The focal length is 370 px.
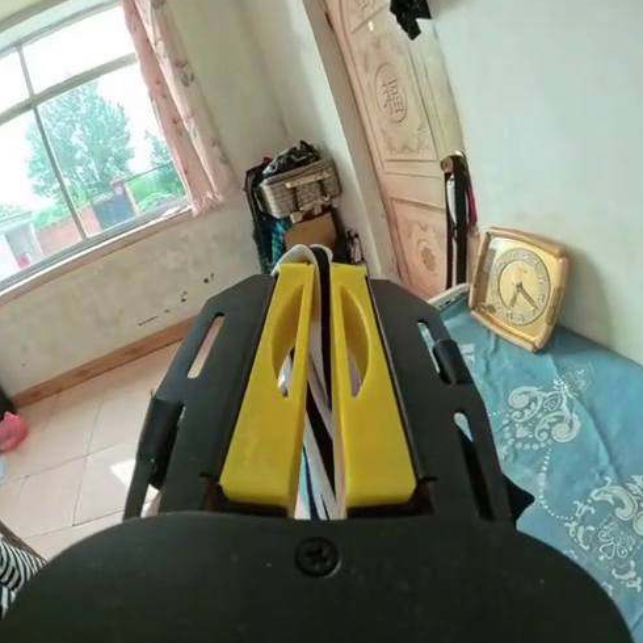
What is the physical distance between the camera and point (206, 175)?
115.49 inches

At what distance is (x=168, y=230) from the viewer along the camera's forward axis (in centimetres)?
312.2

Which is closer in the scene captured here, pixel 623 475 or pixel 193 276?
pixel 623 475

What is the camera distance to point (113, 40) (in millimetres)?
2331

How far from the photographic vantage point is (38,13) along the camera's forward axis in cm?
185.0

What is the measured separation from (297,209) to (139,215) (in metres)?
1.72

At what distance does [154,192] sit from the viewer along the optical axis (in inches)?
120.55

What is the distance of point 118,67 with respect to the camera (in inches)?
96.86

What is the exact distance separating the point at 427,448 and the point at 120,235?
3601 mm

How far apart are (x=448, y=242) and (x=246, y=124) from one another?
7.217 ft

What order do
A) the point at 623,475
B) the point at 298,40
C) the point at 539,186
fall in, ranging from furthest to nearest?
the point at 298,40 → the point at 539,186 → the point at 623,475

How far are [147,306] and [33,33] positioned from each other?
2.90 meters

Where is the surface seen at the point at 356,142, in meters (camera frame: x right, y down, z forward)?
(0.214, -1.083, 2.065)

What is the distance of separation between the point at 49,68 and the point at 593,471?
4330 millimetres

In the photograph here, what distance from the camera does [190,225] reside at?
3153 millimetres

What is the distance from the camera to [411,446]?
0.228 ft

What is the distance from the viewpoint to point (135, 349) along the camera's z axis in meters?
3.52

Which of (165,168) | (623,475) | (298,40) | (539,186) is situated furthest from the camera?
(165,168)

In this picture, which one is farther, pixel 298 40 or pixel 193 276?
pixel 193 276

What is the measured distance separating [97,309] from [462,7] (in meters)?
3.70

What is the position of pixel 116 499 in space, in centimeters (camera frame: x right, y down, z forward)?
(-126.8, 114.2, 197.9)

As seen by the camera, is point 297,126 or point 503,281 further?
point 297,126

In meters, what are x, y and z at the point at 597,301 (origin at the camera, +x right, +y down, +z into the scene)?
(0.843, -0.040, 0.943)
